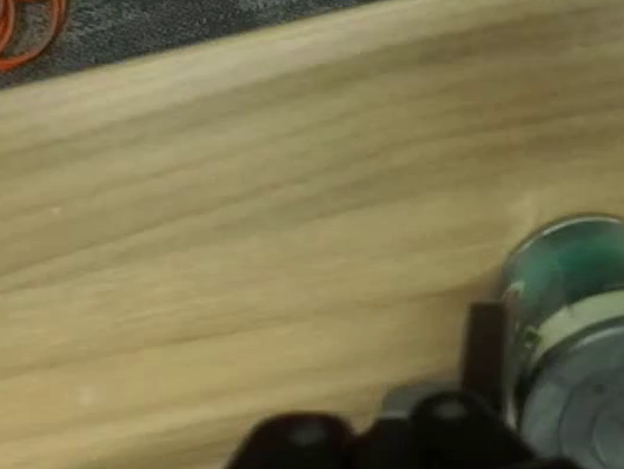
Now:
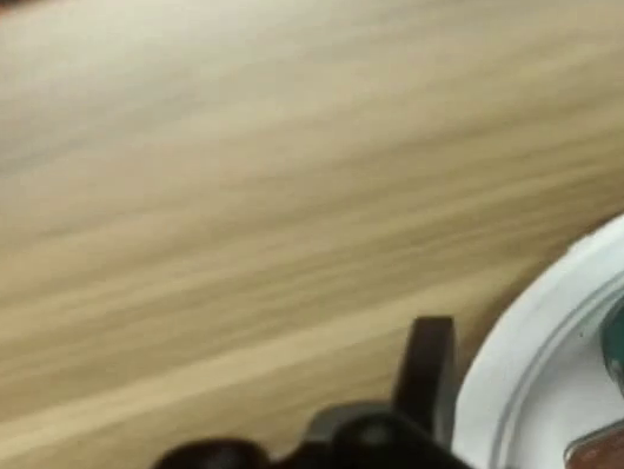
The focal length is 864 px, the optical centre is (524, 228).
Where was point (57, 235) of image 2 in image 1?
[182, 336]
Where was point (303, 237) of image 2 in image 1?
hidden
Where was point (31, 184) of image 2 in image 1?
[155, 272]
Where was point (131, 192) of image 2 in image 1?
[284, 290]
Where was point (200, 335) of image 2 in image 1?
out of view
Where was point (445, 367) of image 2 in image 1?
on the gripper
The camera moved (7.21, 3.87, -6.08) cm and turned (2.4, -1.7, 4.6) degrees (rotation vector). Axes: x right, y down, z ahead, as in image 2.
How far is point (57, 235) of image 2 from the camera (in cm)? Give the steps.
Same point in image 1: (182, 336)
Lens distortion: small
Corrected for the turn = (182, 336) rotated by (-2.4, 1.7, -4.6) degrees = (220, 398)
Shift in x = 220 − 57 = 163 px
Pixels from centre = 220 − 524 = -304 px
Depth = (focal length × move right − pixels from centre × move ahead) / shift = (864 × 7.21 − (-304) × (-6.08)) / 163 = (6229.44 − 1848.32) / 163 = 4381.12 / 163 = 26.9 cm
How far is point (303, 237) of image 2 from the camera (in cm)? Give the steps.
Same point in image 1: hidden, so can't triangulate
Depth by eye ≈ 27.5 cm
